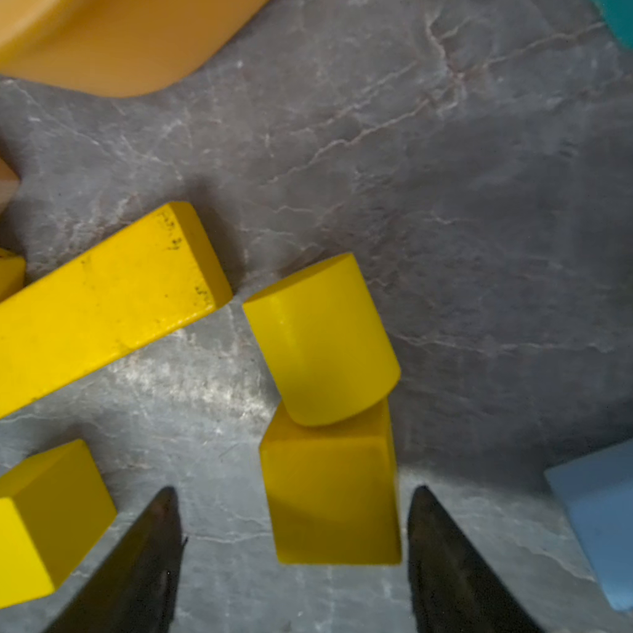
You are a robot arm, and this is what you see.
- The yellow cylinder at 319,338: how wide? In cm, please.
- 3cm or so.
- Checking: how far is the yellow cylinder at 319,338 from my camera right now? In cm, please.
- The depth is 9cm.
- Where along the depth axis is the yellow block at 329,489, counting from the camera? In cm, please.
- 9cm.
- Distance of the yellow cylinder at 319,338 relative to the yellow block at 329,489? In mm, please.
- Approximately 32mm.
